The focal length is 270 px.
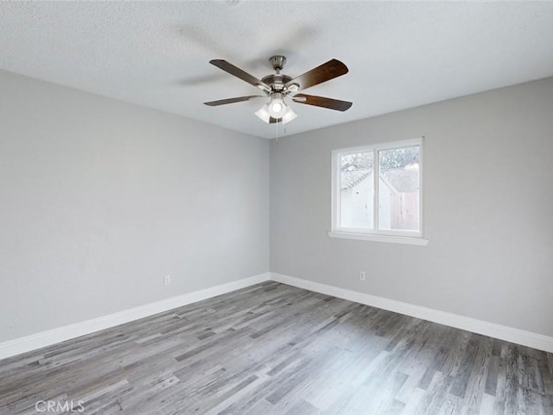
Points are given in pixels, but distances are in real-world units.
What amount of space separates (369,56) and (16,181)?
3.32 metres

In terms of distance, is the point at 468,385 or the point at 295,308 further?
the point at 295,308

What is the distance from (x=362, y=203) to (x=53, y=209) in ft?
12.1

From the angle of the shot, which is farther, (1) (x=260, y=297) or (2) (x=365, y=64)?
(1) (x=260, y=297)

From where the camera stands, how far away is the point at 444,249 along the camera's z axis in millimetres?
3162

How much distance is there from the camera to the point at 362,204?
13.0ft

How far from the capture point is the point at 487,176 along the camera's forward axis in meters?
2.89

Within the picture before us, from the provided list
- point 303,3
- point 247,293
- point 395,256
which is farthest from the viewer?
point 247,293

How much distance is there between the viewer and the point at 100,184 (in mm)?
2977

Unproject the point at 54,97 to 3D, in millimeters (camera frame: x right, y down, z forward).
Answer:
(-2208, -1095, 2678)

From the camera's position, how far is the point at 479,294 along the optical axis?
116 inches

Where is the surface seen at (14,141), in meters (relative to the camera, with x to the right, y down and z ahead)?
(-2.40, -0.61, 2.46)

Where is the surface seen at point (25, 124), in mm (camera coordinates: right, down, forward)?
(-2352, -776, 2518)

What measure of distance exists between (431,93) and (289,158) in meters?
2.30

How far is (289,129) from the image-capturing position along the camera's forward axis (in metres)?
4.33

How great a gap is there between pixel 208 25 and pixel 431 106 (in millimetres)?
2683

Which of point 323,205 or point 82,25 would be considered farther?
point 323,205

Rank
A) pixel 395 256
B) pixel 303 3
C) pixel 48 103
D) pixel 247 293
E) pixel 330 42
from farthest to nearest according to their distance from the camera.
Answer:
pixel 247 293
pixel 395 256
pixel 48 103
pixel 330 42
pixel 303 3

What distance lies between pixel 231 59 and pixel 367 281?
10.4 feet

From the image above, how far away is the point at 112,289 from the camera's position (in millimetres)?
3060

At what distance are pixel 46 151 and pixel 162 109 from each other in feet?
4.36

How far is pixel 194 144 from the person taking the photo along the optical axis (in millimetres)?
3831

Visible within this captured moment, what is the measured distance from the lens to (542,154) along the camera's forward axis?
8.59ft
